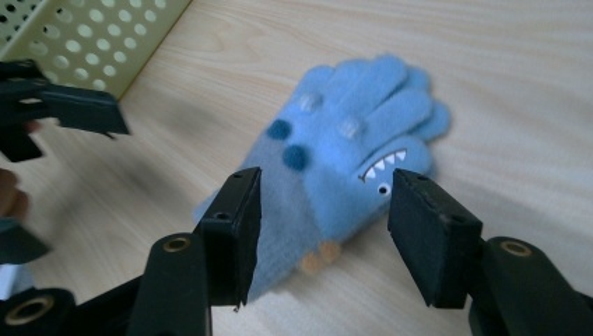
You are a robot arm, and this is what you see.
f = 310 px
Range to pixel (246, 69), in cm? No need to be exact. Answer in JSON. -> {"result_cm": 22}
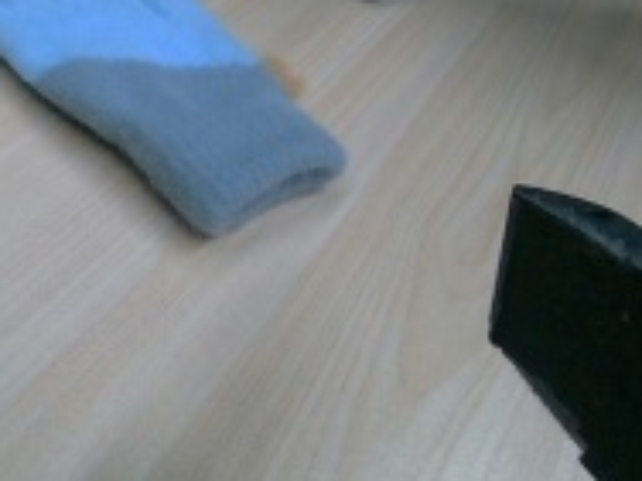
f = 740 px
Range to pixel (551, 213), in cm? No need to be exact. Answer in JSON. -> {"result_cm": 9}
